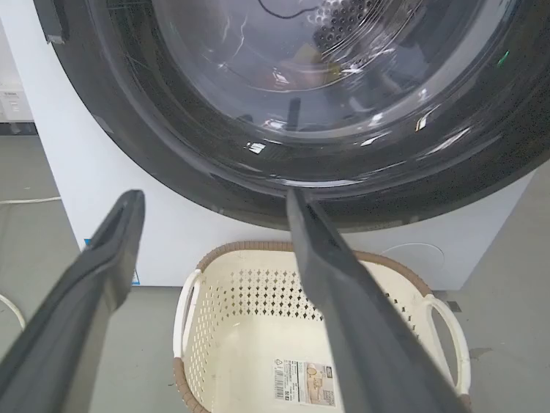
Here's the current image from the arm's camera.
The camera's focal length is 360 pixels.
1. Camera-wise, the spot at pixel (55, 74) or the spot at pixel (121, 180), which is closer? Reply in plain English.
Looking at the spot at pixel (55, 74) and the spot at pixel (121, 180), the camera sits closer to the spot at pixel (55, 74).
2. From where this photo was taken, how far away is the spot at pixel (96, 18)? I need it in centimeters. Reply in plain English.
The estimated depth of the spot at pixel (96, 18) from the camera is 28.7 cm.
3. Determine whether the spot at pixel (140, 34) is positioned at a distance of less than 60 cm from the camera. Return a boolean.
true
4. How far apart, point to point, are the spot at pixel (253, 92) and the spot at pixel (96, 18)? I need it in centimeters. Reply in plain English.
The actual distance between the spot at pixel (253, 92) and the spot at pixel (96, 18) is close to 17.9 cm.
